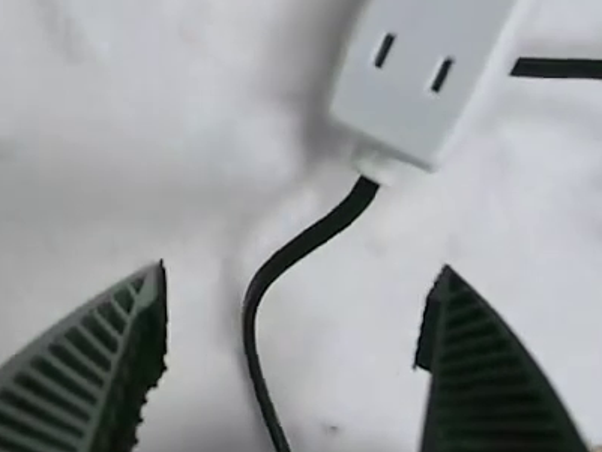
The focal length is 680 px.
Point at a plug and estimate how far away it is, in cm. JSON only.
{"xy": [428, 53], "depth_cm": 13.3}
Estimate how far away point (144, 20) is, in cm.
15.5
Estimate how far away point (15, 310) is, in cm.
18.1
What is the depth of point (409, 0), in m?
0.134
